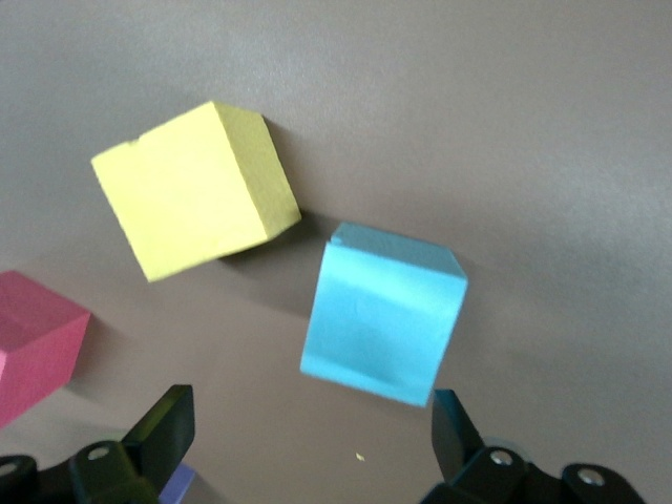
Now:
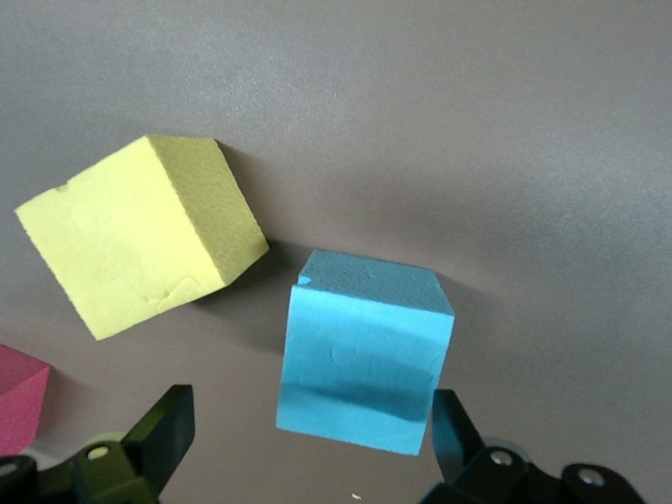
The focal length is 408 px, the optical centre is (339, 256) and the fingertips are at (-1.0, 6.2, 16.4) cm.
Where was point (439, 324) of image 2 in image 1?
[454, 287]
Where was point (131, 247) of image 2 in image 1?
[189, 198]
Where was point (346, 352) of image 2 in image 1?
[369, 306]
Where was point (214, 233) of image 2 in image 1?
[260, 194]
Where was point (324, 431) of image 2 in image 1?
[343, 377]
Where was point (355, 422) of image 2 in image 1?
[371, 371]
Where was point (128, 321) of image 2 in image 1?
[178, 266]
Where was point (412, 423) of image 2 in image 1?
[421, 376]
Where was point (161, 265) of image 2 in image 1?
[213, 216]
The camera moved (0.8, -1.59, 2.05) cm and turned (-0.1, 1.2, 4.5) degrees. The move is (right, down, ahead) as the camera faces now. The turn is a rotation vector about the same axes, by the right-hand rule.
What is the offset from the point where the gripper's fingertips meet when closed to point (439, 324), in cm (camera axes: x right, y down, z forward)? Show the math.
In image 1: (454, 287)
Lens distortion: small
Corrected for the turn = (454, 287) rotated by (0.1, -1.2, -4.5) degrees = (447, 277)
Disparity in y = 277 − 324 = -47 px
Pixels from centre = 277 − 256 = 21 px
Depth = (focal length × move down − pixels from centre × move ahead) / disparity = (408 × (-1.59) − 21 × 2.05) / (-47) = (-648.72 − 43.05) / (-47) = -691.77 / (-47) = 14.7 cm
Right of the camera = (x − centre x) × depth / focal length = (439 − 339) × 14.7 / 408 = 3.6 cm
Down from the camera = (y − centre y) × depth / focal length = (324 − 256) × 14.7 / 408 = 2.4 cm
From the fingertips = (right, down, depth) − fingertips = (3.6, 2.4, 14.7) − (-1.0, 6.2, 16.4) = (4.6, -3.8, -1.7) cm
If I closed now, would that point be between the fingertips? no
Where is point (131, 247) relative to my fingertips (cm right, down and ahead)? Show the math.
In image 1: (189, 198)
Lens distortion: small
Corrected for the turn = (189, 198) rotated by (0.1, -1.2, -4.5) degrees = (175, 209)
Disparity in x = 175 − 131 = 44 px
Pixels from centre = 175 − 339 = -164 px
Depth = (focal length × move right − pixels from centre × move ahead) / disparity = (408 × 0.8 − (-164) × 2.05) / 44 = (326.4 − (-336.2)) / 44 = 662.6 / 44 = 15.1 cm
Right of the camera = (x − centre x) × depth / focal length = (131 − 339) × 15.1 / 408 = -7.7 cm
Down from the camera = (y − centre y) × depth / focal length = (247 − 256) × 15.1 / 408 = -0.3 cm
From the fingertips = (right, down, depth) − fingertips = (-7.7, -0.3, 15.1) − (-1.0, 6.2, 16.4) = (-6.7, -6.5, -1.3) cm
If I closed now, would that point be between the fingertips? no
